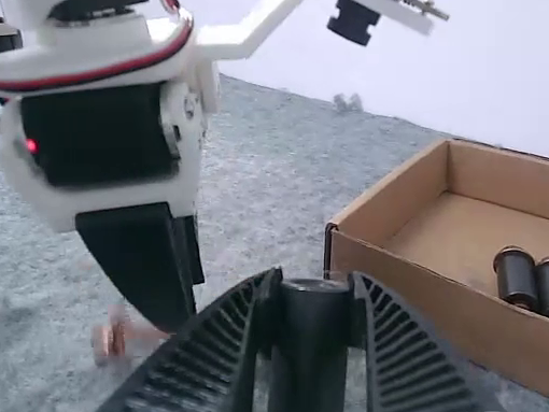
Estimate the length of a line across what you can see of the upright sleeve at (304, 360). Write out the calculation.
Physical span ≈ 2.0 cm
Endpoints: (271, 357), (347, 364)
Apparent span = sqrt((347 - 271)^2 + (364 - 357)^2) = 76 px
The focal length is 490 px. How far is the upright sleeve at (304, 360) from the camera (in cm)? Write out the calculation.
Depth = focal length * physical span / apparent span = 490 * 2.0 / 76 = 12.9 cm
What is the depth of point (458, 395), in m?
0.085
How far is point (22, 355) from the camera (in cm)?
21.4
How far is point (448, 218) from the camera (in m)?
0.330
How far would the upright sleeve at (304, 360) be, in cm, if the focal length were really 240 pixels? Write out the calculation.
Depth = focal length * physical span / apparent span = 240 * 2.0 / 76 = 6.3 cm
